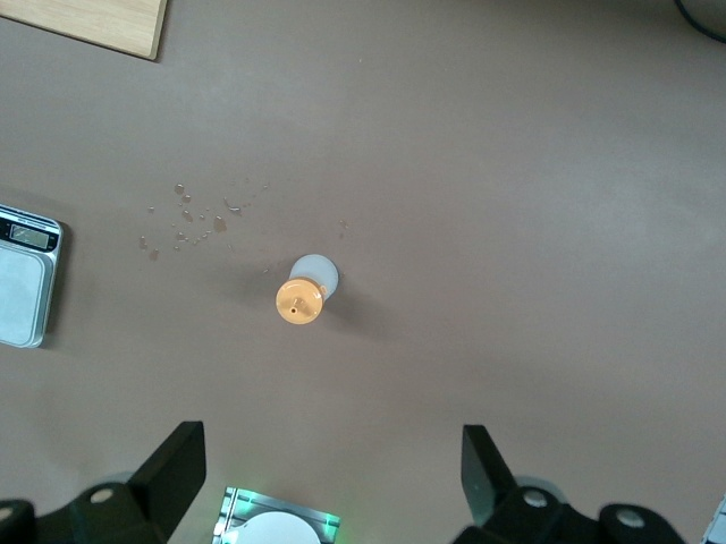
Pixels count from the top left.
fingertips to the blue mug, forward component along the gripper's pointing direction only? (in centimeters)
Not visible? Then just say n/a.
n/a
Give the pixel coordinates of the bottle. Not visible? Then just say n/a.
304,292
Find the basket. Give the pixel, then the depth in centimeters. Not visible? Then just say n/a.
n/a
